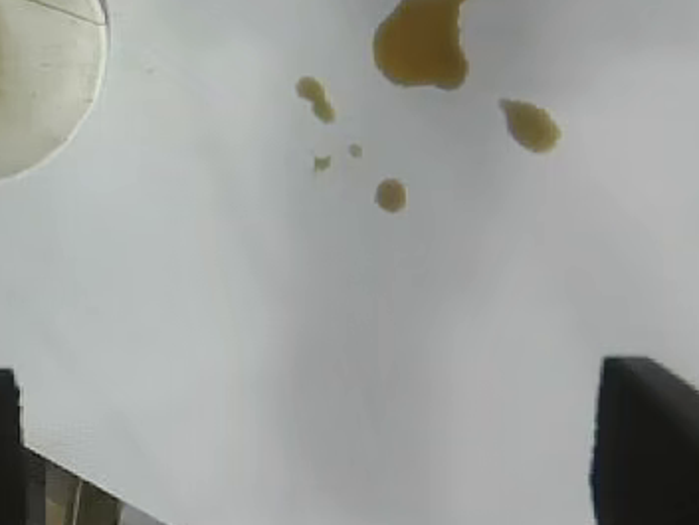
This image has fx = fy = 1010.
| depth to the point at x=448, y=58 | 12.5 inches |
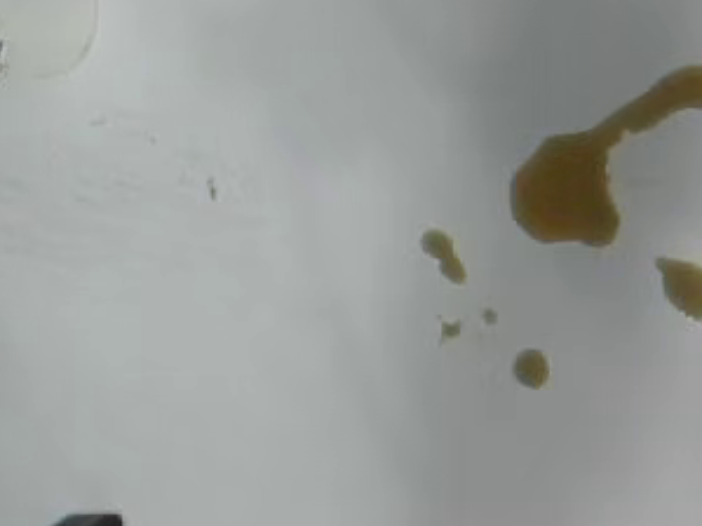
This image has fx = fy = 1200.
| depth to the point at x=677, y=106 | 12.0 inches |
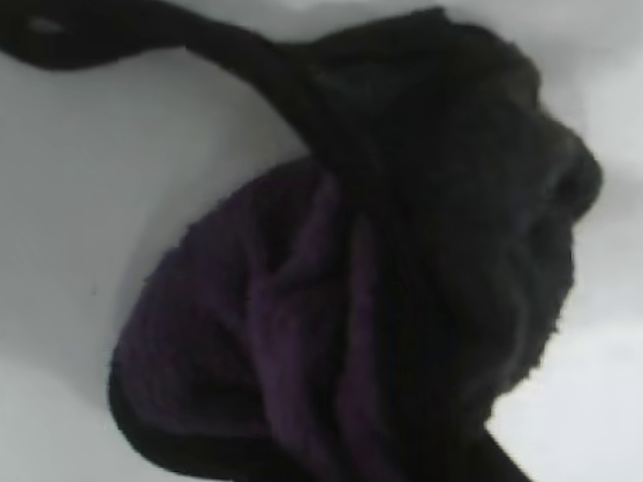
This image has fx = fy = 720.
| depth to the point at x=612, y=2 | 4.4 inches |
